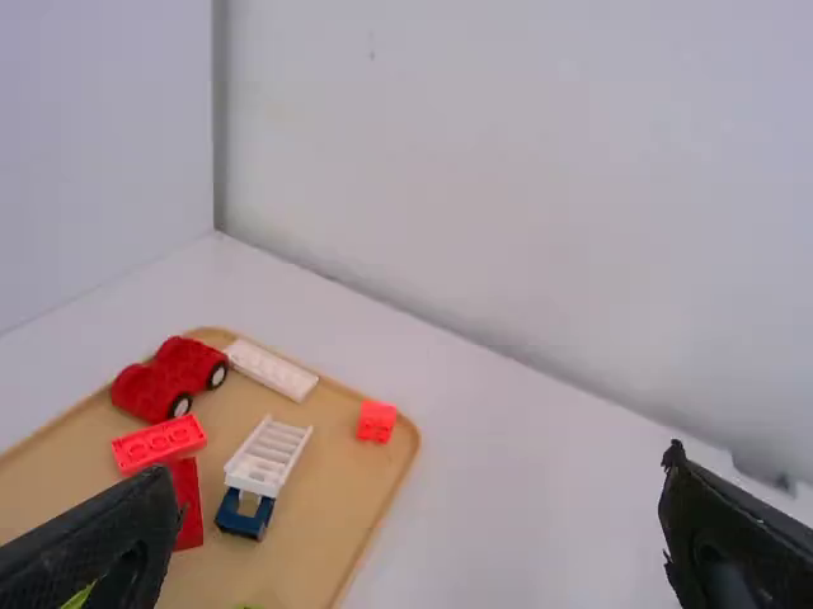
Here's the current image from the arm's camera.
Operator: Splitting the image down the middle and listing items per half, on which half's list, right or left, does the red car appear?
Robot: Left.
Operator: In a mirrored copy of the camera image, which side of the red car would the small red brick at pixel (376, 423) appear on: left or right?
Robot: Left.
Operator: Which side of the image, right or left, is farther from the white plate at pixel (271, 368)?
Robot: Right.
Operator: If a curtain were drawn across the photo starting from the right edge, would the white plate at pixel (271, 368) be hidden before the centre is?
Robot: No.
